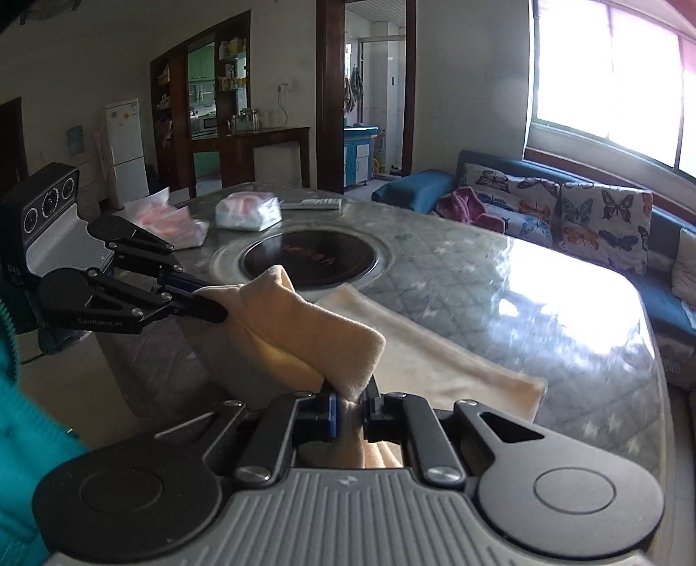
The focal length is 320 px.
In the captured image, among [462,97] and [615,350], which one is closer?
[615,350]

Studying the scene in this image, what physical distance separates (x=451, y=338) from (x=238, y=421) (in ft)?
1.06

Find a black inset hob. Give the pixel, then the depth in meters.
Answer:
(309,257), 0.554 meters

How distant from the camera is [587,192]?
4.526ft

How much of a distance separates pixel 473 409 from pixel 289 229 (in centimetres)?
62.6

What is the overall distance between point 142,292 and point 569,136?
2.83 meters

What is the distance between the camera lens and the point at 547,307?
1.388 ft

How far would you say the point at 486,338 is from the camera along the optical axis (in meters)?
0.36

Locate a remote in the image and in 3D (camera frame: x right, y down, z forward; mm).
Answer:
(311, 203), at (-89, -240, 764)

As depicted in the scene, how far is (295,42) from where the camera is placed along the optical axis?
82.25 inches

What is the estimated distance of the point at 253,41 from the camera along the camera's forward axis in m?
2.26

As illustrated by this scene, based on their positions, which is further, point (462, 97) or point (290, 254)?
point (462, 97)

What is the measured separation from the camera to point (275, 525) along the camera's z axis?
4.2cm

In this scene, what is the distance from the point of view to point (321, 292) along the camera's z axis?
457 millimetres

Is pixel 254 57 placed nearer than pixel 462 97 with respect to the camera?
No

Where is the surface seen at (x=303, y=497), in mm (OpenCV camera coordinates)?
(-8, 35, 49)

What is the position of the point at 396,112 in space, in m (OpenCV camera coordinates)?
(0.697, -2.693, 4.011)

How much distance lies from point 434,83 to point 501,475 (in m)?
2.35

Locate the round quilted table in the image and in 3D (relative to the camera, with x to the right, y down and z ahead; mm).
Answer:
(544,296), at (311, -7, 446)

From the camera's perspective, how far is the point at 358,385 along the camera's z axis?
127mm
